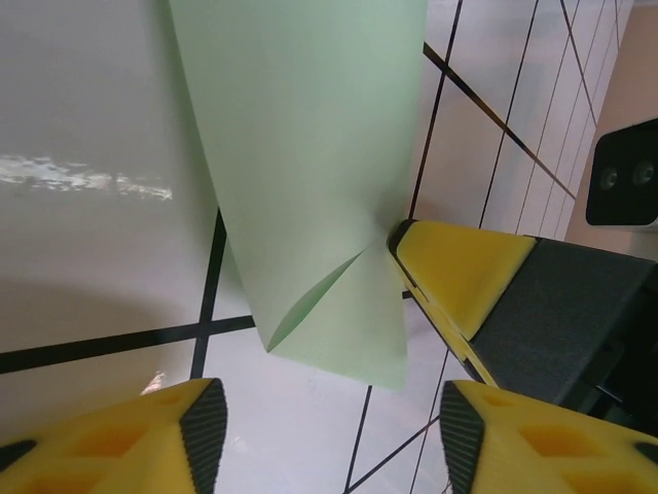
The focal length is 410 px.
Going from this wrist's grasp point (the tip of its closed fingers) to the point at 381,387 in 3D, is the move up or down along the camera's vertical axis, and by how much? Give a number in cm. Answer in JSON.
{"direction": "down", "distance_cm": 3.2}

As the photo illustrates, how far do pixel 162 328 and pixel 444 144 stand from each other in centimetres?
14.6

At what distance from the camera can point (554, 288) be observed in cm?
11.4

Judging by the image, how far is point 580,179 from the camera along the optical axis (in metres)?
0.55

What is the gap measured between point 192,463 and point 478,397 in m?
0.06

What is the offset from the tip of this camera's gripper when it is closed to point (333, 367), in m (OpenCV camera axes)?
(0.001, 0.011, 0.062)

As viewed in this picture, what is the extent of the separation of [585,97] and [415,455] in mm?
406

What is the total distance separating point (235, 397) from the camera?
0.12 meters

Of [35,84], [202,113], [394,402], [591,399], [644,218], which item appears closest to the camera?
[35,84]

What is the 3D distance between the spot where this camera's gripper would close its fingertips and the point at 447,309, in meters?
0.05

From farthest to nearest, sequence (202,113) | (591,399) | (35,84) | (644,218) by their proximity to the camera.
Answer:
(644,218) > (591,399) > (202,113) > (35,84)

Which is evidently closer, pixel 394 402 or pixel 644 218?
pixel 644 218

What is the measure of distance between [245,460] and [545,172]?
357mm

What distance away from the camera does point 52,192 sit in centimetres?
6.9

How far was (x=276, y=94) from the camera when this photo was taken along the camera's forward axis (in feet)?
0.34

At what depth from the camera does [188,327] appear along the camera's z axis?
0.10 metres

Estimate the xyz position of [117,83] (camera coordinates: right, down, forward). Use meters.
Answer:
(-0.038, -0.030, 0.073)

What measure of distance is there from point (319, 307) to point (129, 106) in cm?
8.6

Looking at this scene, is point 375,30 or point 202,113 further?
point 375,30

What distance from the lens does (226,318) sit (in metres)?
0.11

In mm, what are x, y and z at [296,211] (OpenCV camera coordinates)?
(-9, -11, 119)

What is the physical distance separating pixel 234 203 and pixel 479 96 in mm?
159

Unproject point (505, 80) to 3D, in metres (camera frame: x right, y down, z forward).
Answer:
(0.101, -0.095, 0.228)

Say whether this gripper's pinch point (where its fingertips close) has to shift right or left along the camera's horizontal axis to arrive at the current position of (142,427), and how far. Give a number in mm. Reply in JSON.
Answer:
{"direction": "left", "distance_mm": 34}

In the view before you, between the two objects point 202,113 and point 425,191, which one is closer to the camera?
point 202,113

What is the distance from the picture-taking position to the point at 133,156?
0.08m

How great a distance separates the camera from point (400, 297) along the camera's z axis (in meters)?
0.19
